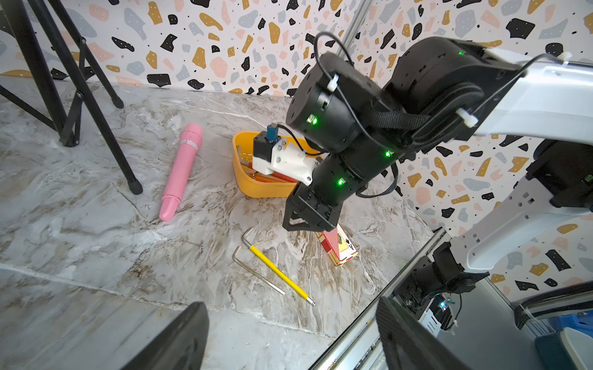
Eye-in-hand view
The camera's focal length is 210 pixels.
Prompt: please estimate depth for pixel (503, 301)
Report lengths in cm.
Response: around 64.1 cm

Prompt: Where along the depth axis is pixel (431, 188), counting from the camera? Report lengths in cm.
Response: around 76.4 cm

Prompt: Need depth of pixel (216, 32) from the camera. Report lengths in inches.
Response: around 22.2 in

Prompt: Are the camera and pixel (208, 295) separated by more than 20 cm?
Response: yes

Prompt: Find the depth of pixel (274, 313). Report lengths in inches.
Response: around 13.9 in

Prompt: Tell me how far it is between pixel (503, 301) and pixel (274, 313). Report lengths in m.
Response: around 0.755 m

